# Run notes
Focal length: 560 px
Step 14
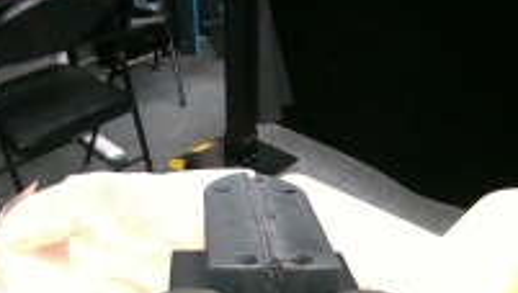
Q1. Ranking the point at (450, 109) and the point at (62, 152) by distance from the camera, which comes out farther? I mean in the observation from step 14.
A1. the point at (62, 152)

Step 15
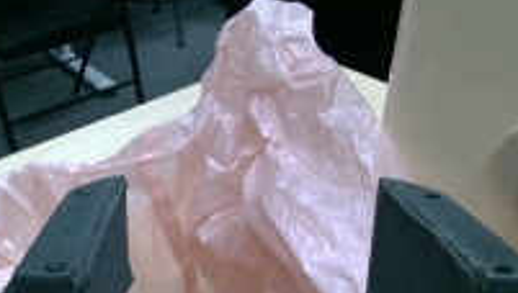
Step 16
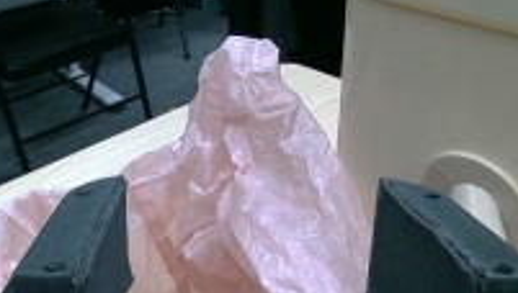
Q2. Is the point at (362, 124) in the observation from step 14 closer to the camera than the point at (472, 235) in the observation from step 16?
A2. no

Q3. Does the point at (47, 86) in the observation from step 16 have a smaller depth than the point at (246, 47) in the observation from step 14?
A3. no

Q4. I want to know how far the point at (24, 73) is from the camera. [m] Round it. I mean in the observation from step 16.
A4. approximately 1.4 m

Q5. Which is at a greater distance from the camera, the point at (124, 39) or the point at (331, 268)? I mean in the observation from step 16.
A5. the point at (124, 39)

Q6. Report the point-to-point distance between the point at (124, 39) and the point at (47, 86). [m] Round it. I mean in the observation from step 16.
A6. approximately 0.7 m

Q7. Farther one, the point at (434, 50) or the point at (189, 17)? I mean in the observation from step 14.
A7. the point at (189, 17)

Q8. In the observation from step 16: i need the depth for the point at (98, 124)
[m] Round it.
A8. approximately 1.9 m

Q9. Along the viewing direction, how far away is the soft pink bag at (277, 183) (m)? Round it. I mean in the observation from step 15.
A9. approximately 0.2 m

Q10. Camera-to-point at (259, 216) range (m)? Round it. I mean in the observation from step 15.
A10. approximately 0.2 m

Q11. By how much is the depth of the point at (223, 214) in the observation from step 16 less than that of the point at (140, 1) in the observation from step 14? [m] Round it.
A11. 2.1 m

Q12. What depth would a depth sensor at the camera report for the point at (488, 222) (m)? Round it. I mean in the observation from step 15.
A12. approximately 0.2 m

